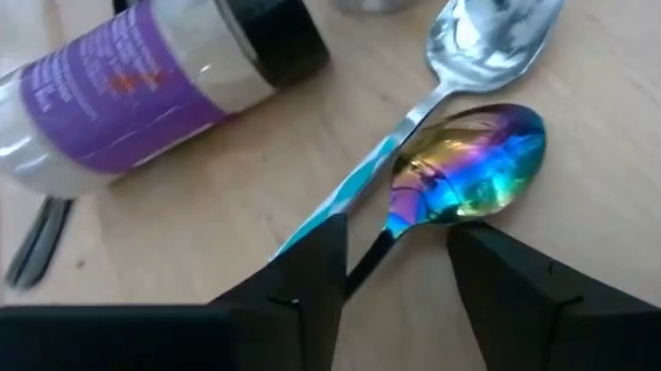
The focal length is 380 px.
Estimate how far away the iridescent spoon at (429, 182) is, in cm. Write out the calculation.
Real size ≈ 2.4 cm
Edge pixels: (408, 145), (452, 223)
Size in pixels = sqrt((452 - 408)^2 + (223 - 145)^2) = 90 px
Depth = focal length * real size / size in pixels = 380 * 2.4 / 90 = 10.1 cm
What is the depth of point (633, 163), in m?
0.095
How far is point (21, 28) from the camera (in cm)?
19.2
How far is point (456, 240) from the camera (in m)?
0.098
